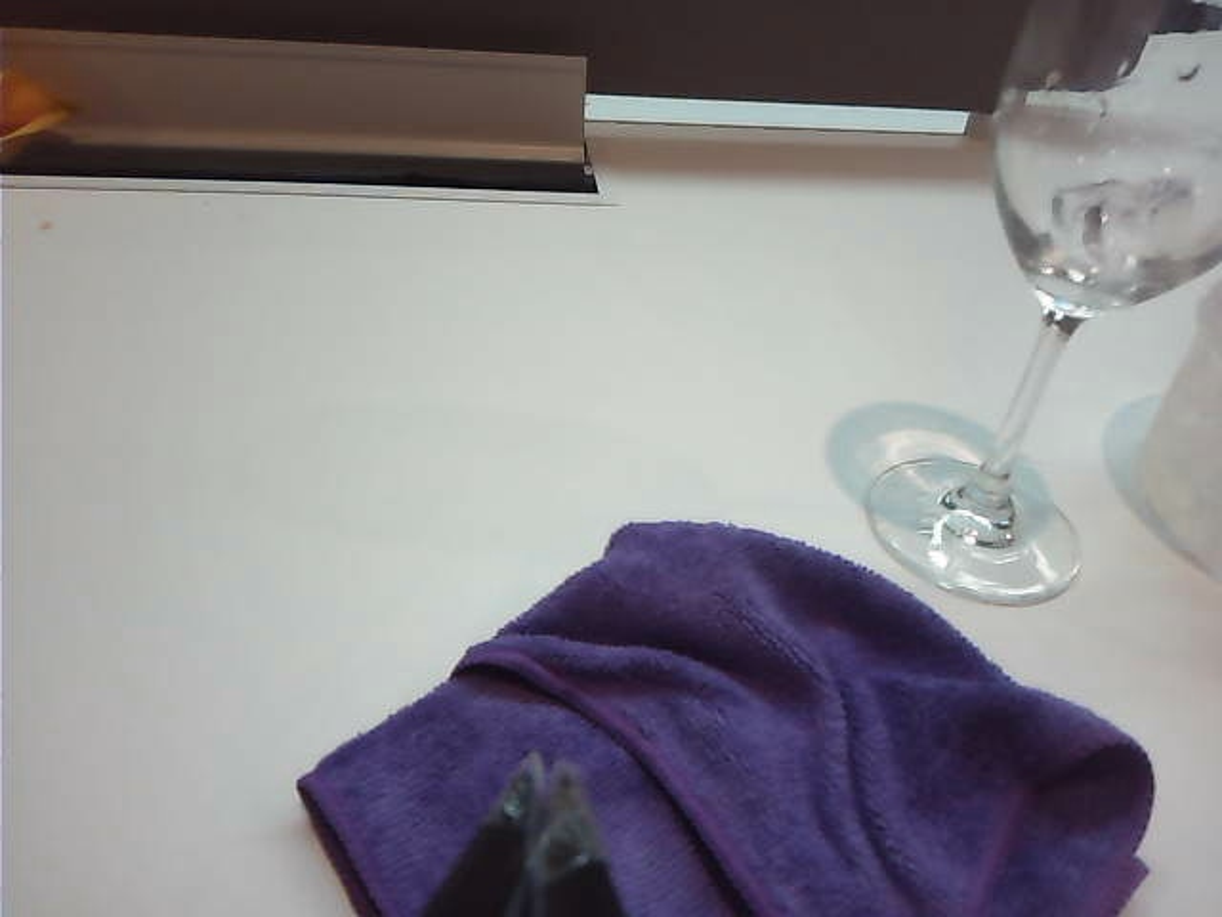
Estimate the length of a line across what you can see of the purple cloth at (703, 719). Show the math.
Physical size ≈ 17.2 cm
Edges: (386, 719), (1102, 719)
Size in the image = 1102 − 386 = 716 px
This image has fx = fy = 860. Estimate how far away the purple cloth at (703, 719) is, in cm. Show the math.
Depth = focal length × physical size ÷ size in the image = 860 × 17.2 ÷ 716 = 20.7 cm
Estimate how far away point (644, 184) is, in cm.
53.1
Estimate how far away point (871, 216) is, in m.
0.525
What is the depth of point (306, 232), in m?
0.436
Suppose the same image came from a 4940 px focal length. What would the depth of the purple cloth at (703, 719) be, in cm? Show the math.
Depth = focal length × physical size ÷ size in the image = 4940 × 17.2 ÷ 716 = 118.7 cm
